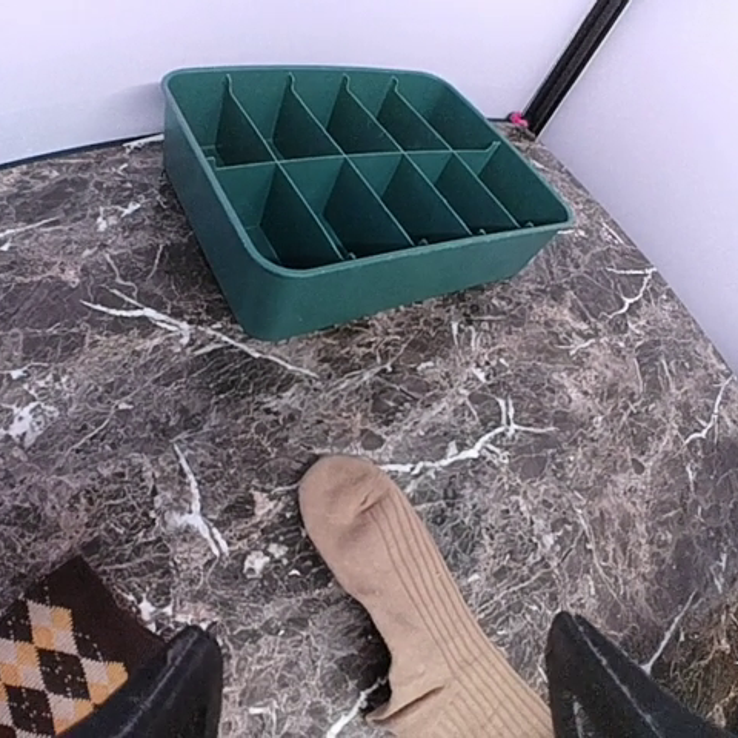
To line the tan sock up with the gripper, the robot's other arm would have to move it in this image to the left.
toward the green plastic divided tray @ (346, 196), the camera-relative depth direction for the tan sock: farther
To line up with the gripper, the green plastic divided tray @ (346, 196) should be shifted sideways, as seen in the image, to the right.
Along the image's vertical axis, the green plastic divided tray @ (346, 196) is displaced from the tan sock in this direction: up.
